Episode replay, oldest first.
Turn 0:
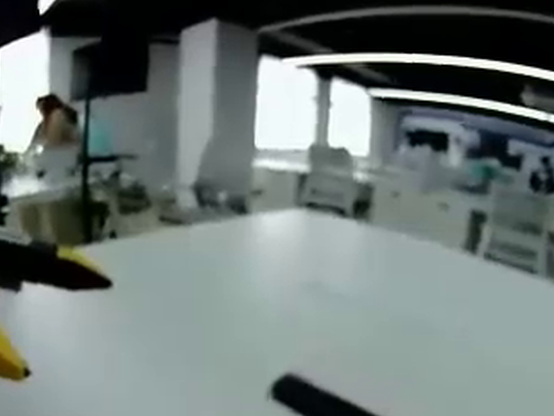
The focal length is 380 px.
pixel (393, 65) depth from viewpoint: 4.96 meters
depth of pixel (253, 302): 0.56 meters
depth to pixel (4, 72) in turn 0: 2.91 meters
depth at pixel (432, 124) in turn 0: 4.69 meters
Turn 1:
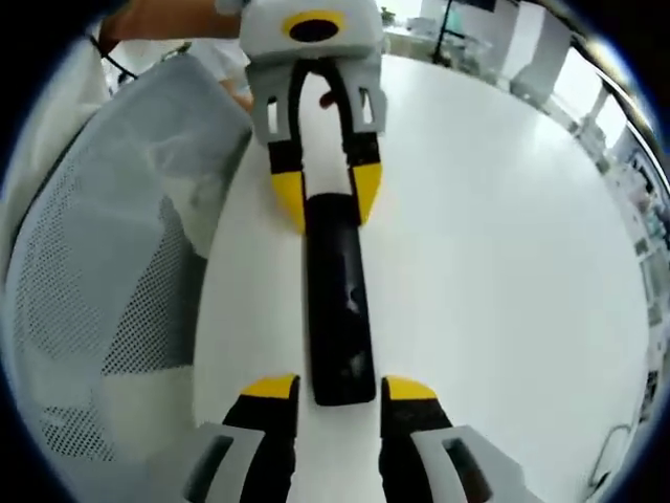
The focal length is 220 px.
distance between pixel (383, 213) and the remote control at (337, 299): 0.09 meters
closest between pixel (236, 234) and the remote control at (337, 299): the remote control at (337, 299)
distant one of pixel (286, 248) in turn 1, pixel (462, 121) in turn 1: pixel (462, 121) in turn 1
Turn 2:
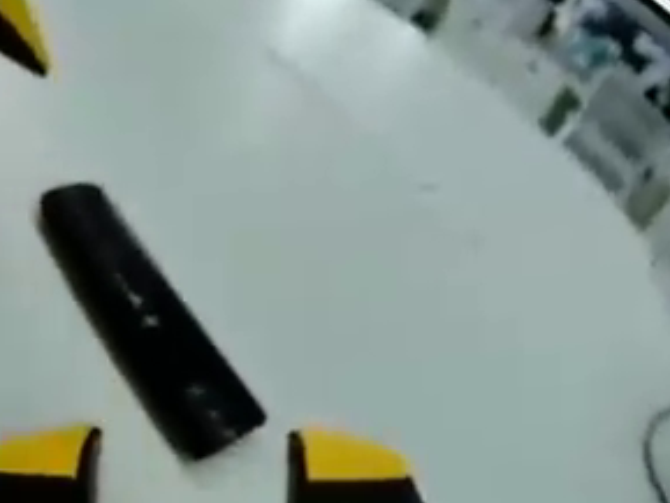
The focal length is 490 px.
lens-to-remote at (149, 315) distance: 0.20 meters
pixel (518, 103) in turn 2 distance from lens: 2.42 meters
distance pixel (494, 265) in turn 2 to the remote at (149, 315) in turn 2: 0.31 meters
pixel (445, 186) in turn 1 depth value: 0.19 meters
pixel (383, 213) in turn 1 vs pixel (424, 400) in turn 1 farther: pixel (383, 213) in turn 1
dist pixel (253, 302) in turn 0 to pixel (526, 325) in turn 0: 0.49 meters
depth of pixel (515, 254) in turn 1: 0.17 meters
